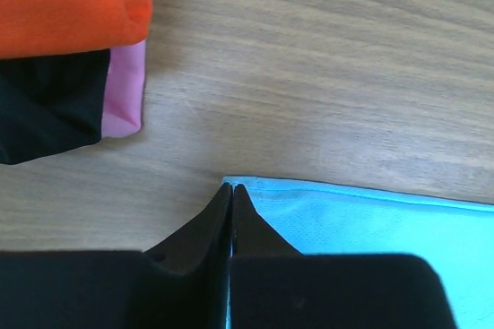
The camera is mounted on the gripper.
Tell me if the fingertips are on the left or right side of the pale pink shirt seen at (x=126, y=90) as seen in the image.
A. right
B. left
A. right
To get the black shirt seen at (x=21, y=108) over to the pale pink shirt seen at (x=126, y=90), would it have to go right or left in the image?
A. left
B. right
B. right
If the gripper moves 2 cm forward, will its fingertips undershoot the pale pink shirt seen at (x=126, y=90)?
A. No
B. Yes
B. Yes
